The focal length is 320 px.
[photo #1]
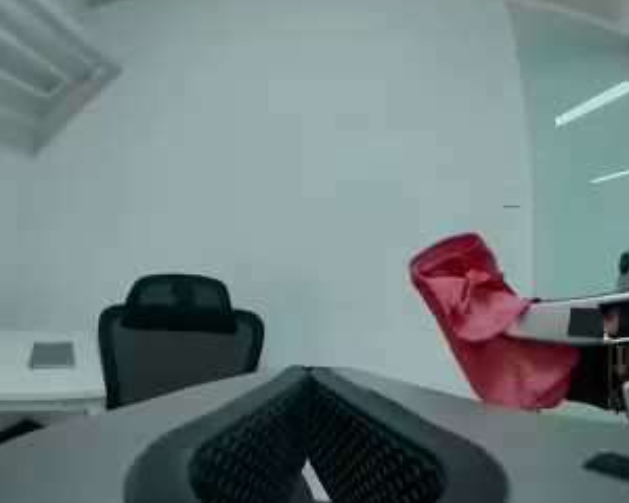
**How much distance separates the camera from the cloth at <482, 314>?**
0.7 ft.

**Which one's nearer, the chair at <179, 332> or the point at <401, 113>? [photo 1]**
The chair at <179, 332>.

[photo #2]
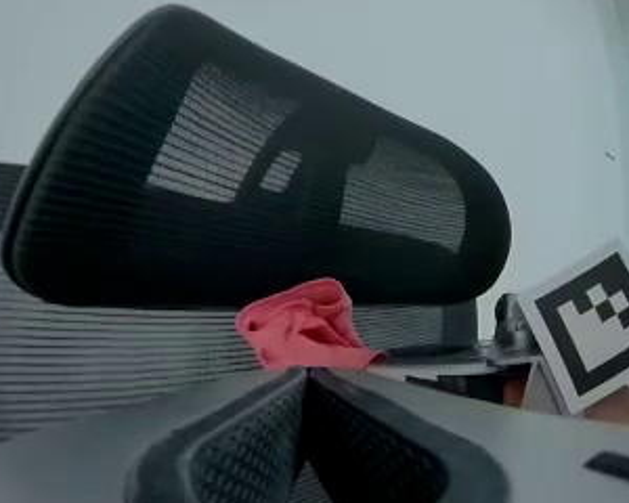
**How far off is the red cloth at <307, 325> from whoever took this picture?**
0.7 ft.

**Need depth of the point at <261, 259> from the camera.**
0.6 ft.

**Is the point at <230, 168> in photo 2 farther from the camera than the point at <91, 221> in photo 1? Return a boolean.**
False

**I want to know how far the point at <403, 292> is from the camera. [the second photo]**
0.9 ft.

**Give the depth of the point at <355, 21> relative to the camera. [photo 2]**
1.7 ft.

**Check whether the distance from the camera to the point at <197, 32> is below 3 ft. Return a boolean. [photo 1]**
False

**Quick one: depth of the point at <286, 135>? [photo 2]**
0.6 ft.

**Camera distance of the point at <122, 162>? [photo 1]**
4.2 ft.

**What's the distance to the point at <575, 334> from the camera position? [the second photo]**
0.4 ft.

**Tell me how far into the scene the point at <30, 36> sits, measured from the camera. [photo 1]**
2.9 ft.

